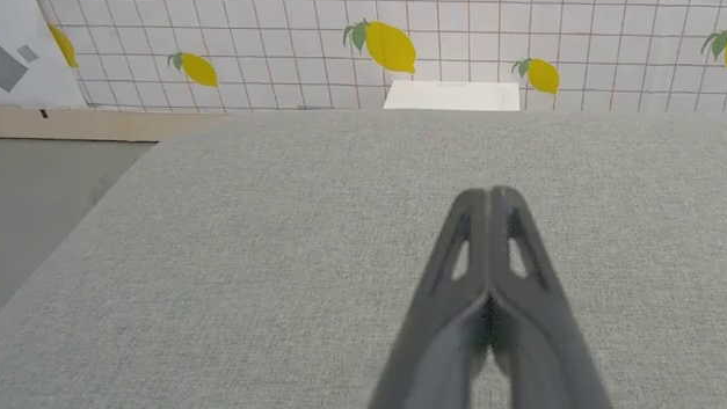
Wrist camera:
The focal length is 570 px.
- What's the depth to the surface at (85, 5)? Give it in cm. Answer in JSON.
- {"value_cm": 102.9}
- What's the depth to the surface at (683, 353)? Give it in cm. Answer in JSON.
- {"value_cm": 24.0}
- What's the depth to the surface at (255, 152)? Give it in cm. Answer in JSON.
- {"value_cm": 45.1}
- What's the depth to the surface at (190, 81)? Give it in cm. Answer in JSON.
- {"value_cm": 108.8}
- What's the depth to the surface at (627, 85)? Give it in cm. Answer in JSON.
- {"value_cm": 90.6}
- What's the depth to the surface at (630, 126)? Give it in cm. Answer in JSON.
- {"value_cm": 40.6}
